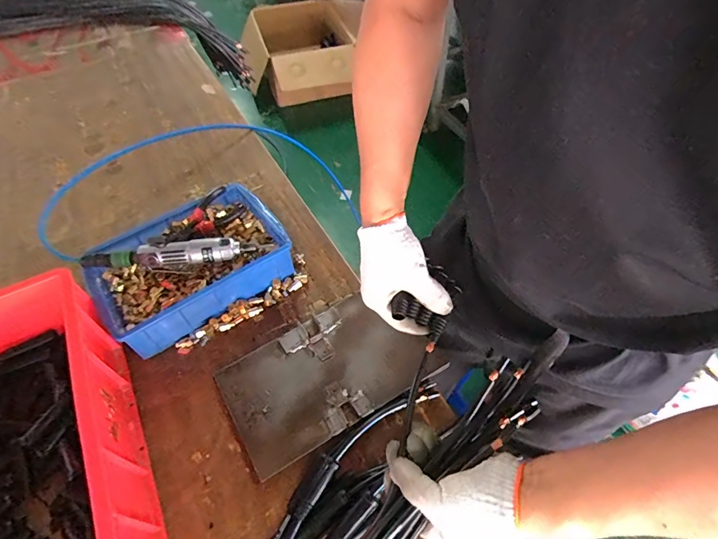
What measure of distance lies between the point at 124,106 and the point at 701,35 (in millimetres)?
1221

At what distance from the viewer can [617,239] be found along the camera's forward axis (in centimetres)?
26.6

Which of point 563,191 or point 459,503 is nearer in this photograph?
point 563,191

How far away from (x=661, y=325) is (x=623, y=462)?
11.6 cm

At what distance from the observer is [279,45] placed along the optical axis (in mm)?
2489

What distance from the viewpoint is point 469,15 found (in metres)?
0.28

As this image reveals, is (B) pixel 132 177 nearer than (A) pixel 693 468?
No

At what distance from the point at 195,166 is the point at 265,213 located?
313 mm

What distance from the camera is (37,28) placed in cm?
140.4

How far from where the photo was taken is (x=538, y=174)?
0.28 meters

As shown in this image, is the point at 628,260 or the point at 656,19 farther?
the point at 628,260

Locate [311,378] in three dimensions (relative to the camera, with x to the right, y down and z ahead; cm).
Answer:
(-6.9, 15.7, 59.0)

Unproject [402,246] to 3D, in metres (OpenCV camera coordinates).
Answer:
(0.048, -0.025, 0.446)

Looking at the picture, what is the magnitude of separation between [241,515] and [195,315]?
0.28 meters

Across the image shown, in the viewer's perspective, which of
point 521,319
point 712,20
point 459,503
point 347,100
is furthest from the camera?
point 347,100

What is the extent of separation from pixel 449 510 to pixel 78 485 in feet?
1.36

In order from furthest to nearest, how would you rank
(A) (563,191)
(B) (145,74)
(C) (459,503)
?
(B) (145,74), (C) (459,503), (A) (563,191)

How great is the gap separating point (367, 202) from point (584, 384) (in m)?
0.33

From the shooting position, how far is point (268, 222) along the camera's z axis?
70.4 cm

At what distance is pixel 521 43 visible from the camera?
253mm

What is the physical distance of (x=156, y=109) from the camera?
107.9 cm

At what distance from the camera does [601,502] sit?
319 mm

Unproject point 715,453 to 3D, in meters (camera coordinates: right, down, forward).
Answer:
(0.253, 0.131, 0.290)
